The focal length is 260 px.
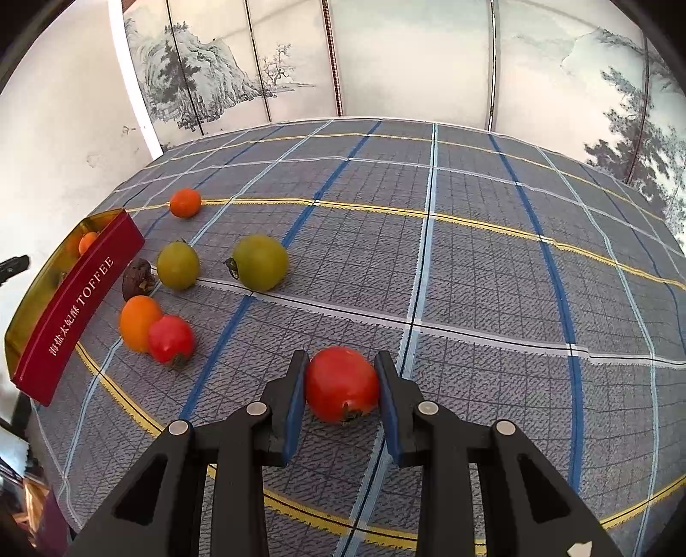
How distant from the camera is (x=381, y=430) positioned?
10.8 centimetres

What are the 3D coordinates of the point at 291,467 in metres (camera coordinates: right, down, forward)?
(-0.023, 0.080, 0.099)

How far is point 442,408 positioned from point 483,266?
12.6cm

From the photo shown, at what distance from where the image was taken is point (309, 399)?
0.325 feet

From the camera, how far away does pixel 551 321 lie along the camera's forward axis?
12.8cm

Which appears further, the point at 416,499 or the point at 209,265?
the point at 209,265

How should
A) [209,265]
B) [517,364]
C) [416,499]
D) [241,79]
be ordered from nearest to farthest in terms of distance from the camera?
[416,499]
[517,364]
[209,265]
[241,79]

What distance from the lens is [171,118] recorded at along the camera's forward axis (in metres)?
1.11

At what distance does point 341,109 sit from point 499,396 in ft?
3.03

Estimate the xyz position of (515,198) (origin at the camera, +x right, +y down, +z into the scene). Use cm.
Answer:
(18.2, -9.7, 21.9)

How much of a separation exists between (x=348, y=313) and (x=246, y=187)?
0.725 feet

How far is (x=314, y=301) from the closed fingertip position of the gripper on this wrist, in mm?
46

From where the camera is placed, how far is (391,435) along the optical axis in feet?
0.24

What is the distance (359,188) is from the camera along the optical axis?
9.63 inches

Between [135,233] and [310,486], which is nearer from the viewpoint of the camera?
[310,486]

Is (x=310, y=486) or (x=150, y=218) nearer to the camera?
(x=310, y=486)

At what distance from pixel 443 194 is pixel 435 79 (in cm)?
65.3

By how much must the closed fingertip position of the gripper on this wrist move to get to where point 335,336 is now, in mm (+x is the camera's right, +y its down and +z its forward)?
(-4, -12, 13)

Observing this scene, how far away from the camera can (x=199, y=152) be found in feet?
1.52

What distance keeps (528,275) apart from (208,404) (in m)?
0.22

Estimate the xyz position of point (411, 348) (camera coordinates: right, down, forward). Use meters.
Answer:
(0.037, 0.029, 0.132)

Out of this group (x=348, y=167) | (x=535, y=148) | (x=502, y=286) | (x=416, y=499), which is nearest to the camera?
(x=416, y=499)

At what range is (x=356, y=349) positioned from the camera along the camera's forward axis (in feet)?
0.44

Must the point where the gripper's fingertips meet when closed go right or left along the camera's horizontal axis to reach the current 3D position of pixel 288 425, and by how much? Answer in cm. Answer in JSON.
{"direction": "left", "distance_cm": 1.7}

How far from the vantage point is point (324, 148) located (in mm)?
336

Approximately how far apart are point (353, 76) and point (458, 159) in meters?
0.63

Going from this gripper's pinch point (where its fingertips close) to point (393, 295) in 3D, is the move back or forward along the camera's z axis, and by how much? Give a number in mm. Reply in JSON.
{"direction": "forward", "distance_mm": 27}
